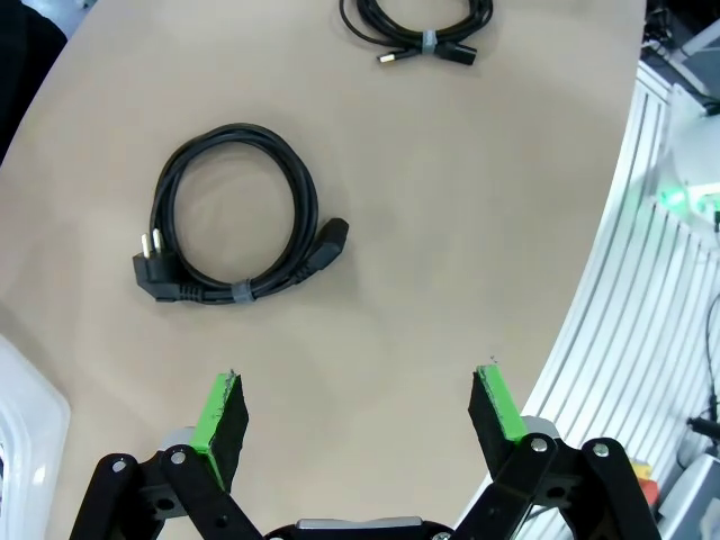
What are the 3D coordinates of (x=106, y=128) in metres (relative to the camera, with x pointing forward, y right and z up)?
(0.323, -0.244, 0.144)

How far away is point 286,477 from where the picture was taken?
0.318 m

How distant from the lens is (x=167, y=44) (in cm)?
32.7

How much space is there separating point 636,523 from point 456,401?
0.267 meters

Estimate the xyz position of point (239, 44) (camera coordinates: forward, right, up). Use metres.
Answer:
(0.329, -0.112, 0.219)

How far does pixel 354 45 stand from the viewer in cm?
33.1

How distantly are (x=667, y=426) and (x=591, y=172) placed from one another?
0.451 m

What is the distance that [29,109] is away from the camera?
1.054 ft

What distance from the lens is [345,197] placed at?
0.327m

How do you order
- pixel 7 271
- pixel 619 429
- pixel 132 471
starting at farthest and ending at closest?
pixel 619 429 > pixel 7 271 > pixel 132 471

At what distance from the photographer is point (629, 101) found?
1.110ft

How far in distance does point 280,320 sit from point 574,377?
39.2 cm

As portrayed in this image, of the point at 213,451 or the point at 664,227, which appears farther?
the point at 664,227

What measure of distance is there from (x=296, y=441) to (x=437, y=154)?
268 mm

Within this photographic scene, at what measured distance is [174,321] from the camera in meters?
0.320

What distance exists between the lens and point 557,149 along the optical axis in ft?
1.095

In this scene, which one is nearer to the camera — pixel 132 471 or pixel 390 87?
pixel 132 471

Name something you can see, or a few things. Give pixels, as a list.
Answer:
- plug cable (240, 293)
